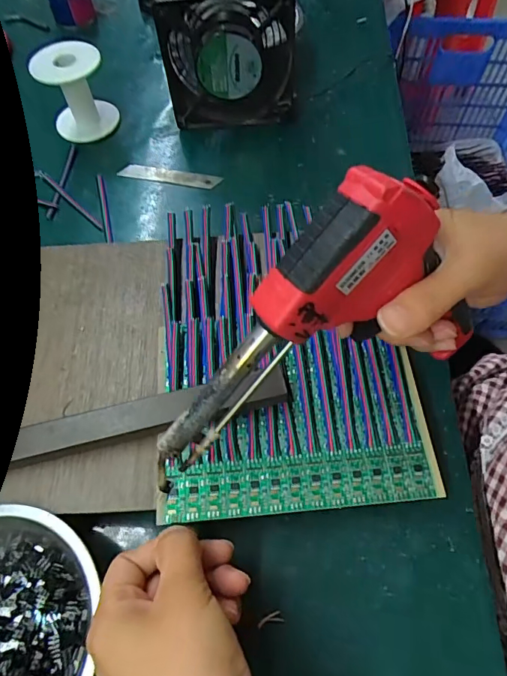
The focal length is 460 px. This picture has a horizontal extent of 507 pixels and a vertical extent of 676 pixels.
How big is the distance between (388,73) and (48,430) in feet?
1.617

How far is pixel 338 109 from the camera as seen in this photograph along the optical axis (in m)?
0.480

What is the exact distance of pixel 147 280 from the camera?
34.4 centimetres

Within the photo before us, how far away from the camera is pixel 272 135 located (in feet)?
1.539

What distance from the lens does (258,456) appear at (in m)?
0.278

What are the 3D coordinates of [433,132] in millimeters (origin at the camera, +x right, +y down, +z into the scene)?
(531, -606, 1350)

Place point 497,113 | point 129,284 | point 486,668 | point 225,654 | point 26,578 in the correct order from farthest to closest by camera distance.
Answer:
point 497,113
point 129,284
point 26,578
point 486,668
point 225,654

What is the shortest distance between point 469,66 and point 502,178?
0.301 metres

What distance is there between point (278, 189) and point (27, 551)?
1.159 ft

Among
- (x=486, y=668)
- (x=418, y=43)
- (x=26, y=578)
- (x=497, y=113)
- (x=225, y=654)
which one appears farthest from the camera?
(x=497, y=113)

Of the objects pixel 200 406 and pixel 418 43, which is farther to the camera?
pixel 418 43

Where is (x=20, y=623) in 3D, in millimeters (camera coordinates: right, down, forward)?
(-135, 166, 266)

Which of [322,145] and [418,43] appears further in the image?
[418,43]

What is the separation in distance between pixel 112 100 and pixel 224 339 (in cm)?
34.0

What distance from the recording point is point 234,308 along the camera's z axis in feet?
1.044

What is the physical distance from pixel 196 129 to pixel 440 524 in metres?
0.423

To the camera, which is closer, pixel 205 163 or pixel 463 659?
pixel 463 659

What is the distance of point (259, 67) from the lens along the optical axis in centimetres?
42.5

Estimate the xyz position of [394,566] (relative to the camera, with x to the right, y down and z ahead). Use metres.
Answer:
(0.084, 0.137, 0.273)

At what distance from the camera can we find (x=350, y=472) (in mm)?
271

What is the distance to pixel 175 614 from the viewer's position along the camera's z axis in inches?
7.85

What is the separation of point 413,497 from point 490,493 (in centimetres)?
12.3

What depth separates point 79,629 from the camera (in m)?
0.256
